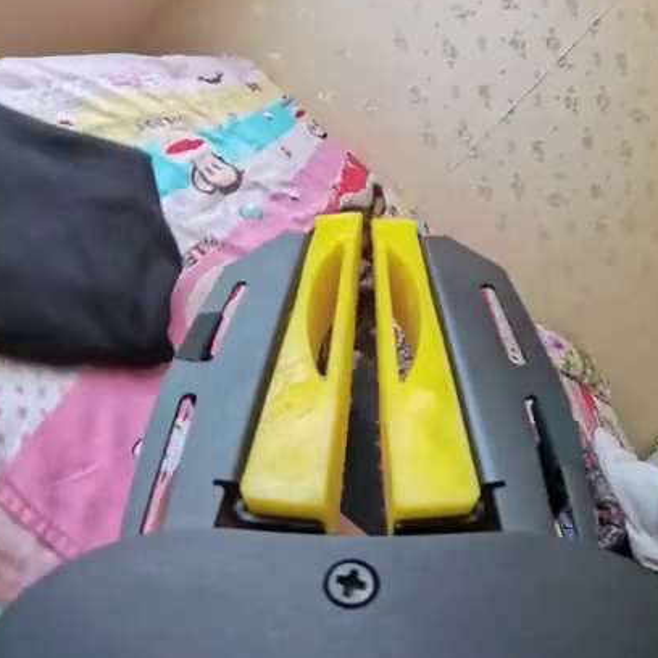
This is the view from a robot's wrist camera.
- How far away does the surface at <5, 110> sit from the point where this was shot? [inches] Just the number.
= 17.7
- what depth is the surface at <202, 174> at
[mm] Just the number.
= 845
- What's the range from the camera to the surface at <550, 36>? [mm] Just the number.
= 1257
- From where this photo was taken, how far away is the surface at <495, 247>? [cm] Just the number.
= 169.9
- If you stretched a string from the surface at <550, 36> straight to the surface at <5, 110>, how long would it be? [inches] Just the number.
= 64.3
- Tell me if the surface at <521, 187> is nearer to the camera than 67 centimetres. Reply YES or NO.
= NO
